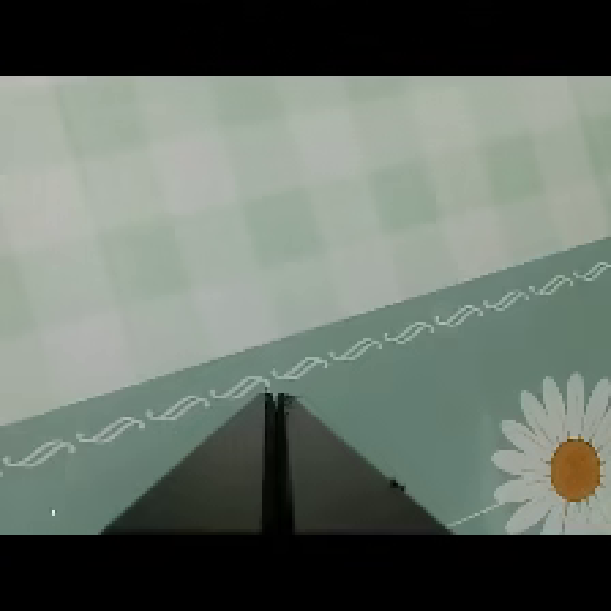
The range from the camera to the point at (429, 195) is 40 cm.
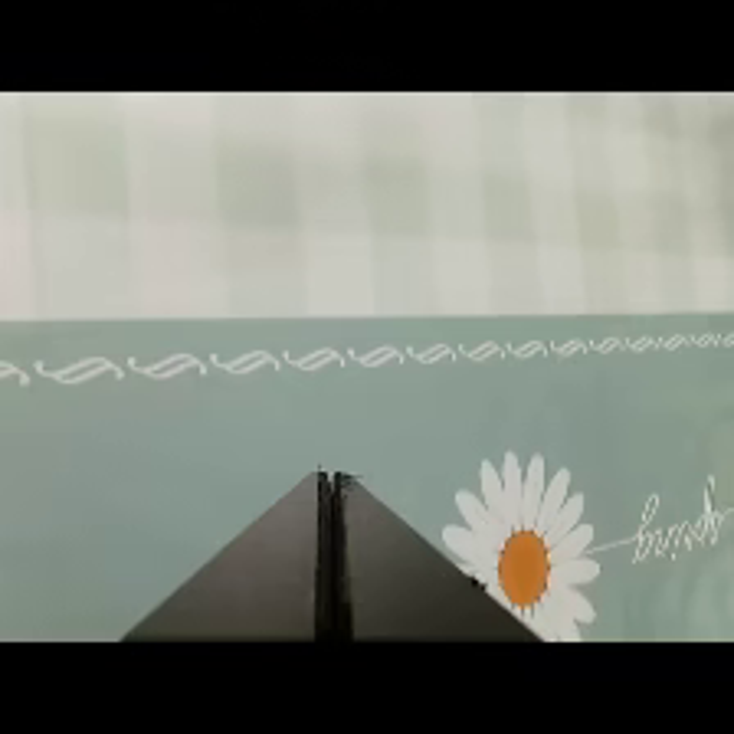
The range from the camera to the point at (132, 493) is 30 cm.
